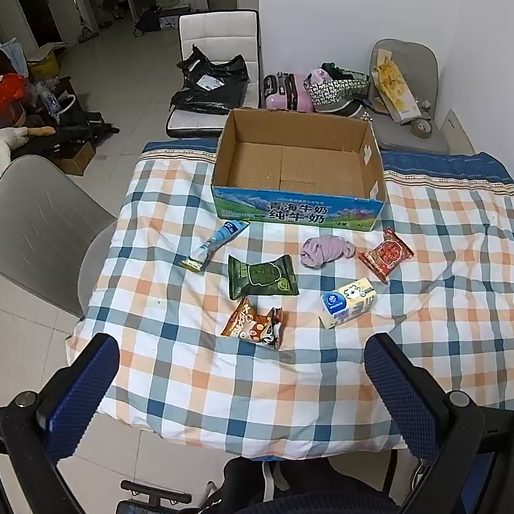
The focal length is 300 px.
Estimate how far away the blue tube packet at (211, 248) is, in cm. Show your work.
Actual size ~ 13.8 cm
Edge pixels: (188, 269), (243, 221)
Apparent size = sqrt((243 - 188)**2 + (269 - 221)**2) = 73 px
Depth = focal length * actual size / apparent size = 300 * 13.8 / 73 = 56.7 cm
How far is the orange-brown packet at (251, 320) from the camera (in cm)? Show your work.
Actual size ~ 8.2 cm
Edge pixels: (231, 315), (279, 327)
Apparent size = sqrt((279 - 231)**2 + (327 - 315)**2) = 49 px
Depth = focal length * actual size / apparent size = 300 * 8.2 / 49 = 50.2 cm
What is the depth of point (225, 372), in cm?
45.0
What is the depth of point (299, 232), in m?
0.569
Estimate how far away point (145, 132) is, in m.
1.867
